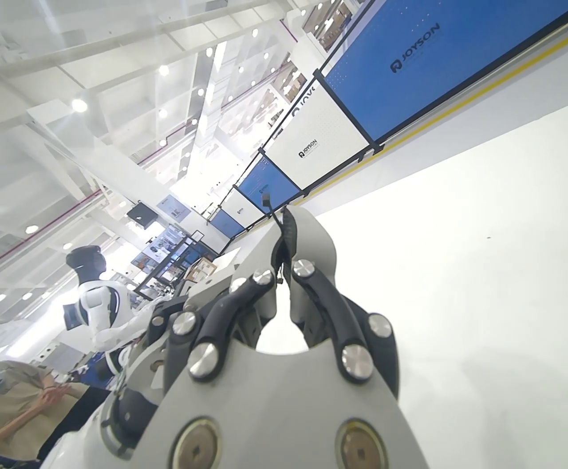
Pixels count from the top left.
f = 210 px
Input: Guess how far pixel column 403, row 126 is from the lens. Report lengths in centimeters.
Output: Approximately 213.6 centimeters.
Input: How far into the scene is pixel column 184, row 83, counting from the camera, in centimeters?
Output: It's about 502.4 centimeters away.
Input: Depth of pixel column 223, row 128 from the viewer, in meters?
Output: 6.476 meters.
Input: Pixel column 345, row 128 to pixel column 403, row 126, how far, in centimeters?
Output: Looks like 59.9 centimeters.
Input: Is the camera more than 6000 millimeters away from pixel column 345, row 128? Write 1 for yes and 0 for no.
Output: 0
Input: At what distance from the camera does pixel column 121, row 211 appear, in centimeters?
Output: Roughly 528.4 centimeters.
